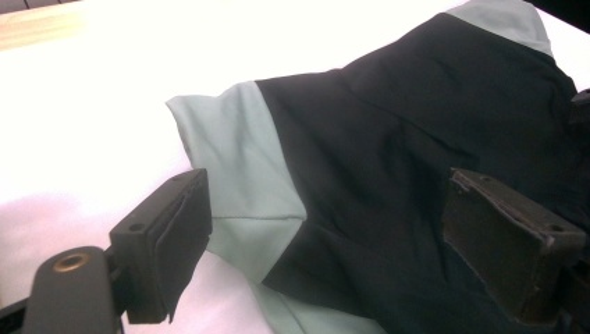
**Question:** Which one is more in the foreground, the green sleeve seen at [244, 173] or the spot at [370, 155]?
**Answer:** green sleeve seen at [244, 173]

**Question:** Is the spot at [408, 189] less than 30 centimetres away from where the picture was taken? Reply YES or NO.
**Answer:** YES.

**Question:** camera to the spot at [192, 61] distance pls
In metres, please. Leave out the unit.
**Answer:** 0.268

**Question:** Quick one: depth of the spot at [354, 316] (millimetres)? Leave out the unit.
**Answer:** 160

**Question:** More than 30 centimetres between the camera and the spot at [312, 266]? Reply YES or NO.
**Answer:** NO.

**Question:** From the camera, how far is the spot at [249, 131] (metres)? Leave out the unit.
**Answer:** 0.167

